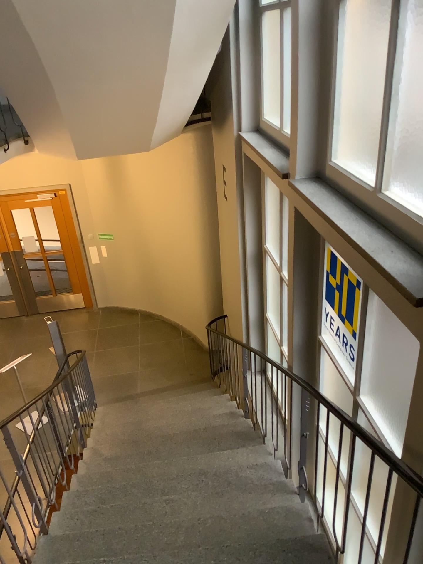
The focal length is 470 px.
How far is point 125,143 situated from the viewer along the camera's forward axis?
4633 mm

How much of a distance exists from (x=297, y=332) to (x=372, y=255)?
5.78ft

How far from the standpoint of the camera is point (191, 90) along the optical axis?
377cm

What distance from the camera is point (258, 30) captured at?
396 cm

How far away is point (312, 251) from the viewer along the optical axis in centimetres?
316

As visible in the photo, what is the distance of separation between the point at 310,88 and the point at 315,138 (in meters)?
0.29

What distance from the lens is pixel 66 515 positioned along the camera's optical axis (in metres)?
3.03

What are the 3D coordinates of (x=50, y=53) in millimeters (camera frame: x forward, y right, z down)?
(2674, -917, -1279)

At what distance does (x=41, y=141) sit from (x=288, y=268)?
263 centimetres

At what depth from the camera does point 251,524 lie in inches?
107

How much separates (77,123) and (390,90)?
2.64 meters

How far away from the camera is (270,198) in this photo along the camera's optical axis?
411 cm

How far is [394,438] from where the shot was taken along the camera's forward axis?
2.30m

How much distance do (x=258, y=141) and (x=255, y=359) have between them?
199cm

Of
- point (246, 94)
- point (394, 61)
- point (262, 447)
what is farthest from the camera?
point (246, 94)

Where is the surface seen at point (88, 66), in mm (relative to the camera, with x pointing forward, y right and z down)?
(2879, -756, -1296)

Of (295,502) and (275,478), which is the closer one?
(295,502)

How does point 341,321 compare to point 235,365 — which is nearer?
point 341,321

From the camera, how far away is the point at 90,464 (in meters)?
3.89

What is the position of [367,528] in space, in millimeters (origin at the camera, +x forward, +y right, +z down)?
(2016, 681, 1094)

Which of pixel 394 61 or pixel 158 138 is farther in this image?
pixel 158 138

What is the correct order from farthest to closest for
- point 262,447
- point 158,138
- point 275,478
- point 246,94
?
point 158,138 → point 246,94 → point 262,447 → point 275,478

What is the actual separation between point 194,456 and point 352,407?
160cm
